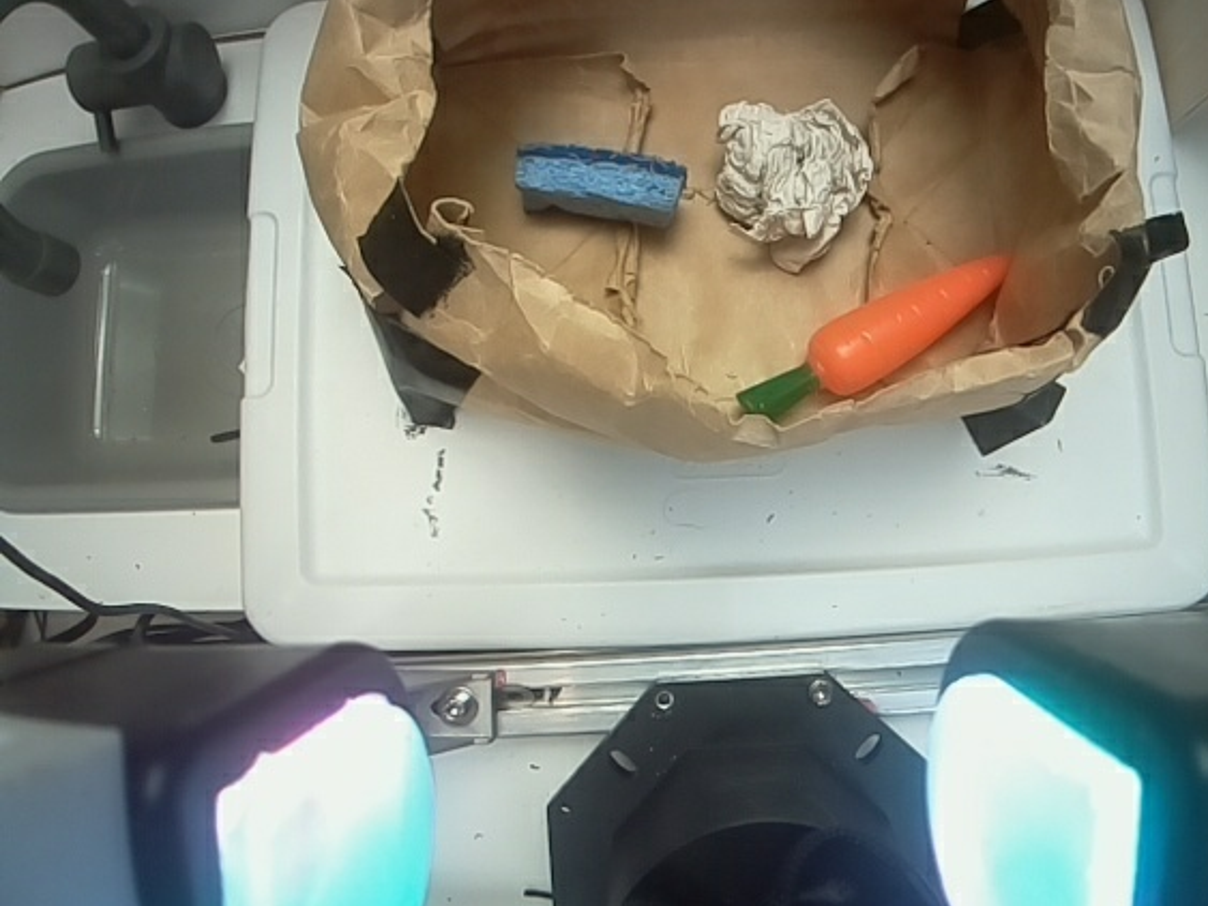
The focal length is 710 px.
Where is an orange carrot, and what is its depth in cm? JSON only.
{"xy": [902, 325], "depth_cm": 27.2}
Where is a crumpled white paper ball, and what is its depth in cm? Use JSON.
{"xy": [794, 170], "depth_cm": 27.3}
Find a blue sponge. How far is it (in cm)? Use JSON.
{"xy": [604, 185], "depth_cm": 27.2}
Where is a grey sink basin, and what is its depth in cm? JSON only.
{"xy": [108, 344], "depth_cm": 38.6}
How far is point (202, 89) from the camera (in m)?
0.322
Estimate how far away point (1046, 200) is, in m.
0.242
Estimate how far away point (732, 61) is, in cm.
30.6
